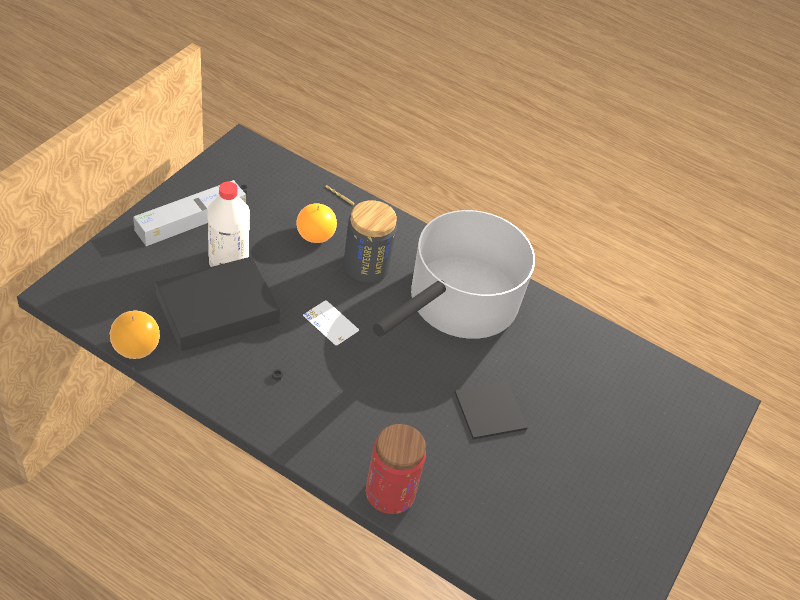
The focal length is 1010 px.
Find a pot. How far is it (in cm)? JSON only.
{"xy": [471, 267], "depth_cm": 183.8}
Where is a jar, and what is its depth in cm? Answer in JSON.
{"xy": [395, 468], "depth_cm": 139.8}
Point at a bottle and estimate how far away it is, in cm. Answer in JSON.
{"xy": [228, 226], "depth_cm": 167.1}
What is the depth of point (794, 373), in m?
2.686
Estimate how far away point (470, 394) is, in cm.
164.6
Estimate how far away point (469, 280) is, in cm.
181.6
